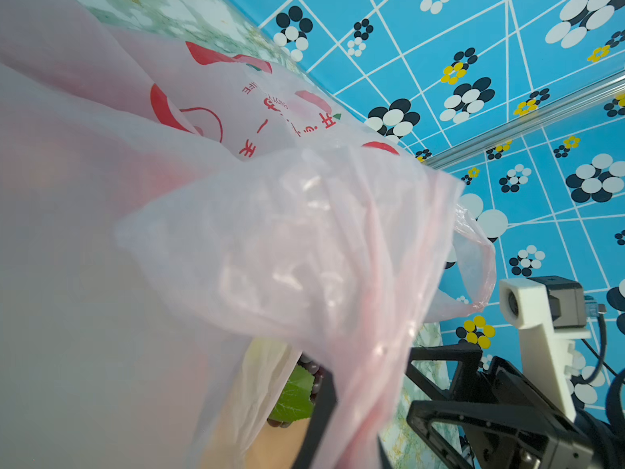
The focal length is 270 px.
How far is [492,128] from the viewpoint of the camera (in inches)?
27.74

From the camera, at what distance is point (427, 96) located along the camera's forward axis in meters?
0.616

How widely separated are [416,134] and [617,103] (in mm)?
460

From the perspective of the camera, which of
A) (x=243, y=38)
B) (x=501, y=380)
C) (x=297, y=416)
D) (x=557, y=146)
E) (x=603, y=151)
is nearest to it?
(x=501, y=380)

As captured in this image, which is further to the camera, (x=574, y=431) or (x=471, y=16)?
(x=471, y=16)

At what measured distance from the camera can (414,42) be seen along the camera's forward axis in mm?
502

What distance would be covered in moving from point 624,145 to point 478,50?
40.4 cm

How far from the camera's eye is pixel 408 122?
0.692 m

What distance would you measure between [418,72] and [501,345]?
649mm

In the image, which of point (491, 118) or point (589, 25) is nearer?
point (589, 25)

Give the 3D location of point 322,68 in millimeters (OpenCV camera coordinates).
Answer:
(23, -328, 551)

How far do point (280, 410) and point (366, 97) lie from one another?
1.985 feet

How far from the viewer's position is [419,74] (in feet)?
1.847

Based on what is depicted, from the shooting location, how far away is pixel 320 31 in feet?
1.590

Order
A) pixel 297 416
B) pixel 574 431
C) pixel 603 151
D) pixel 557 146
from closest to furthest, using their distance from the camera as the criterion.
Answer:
pixel 574 431, pixel 297 416, pixel 603 151, pixel 557 146

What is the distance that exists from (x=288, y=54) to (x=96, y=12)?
1.057 feet

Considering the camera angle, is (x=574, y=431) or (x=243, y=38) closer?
(x=574, y=431)

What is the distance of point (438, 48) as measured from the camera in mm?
509

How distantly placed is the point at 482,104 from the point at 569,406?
67.3 cm

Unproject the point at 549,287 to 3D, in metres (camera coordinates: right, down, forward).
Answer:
(0.176, 0.037, 0.185)

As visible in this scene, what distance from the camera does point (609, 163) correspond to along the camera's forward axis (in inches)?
21.55

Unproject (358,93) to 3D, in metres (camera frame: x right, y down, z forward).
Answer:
(0.110, -0.312, 0.610)

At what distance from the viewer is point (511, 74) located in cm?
55.6
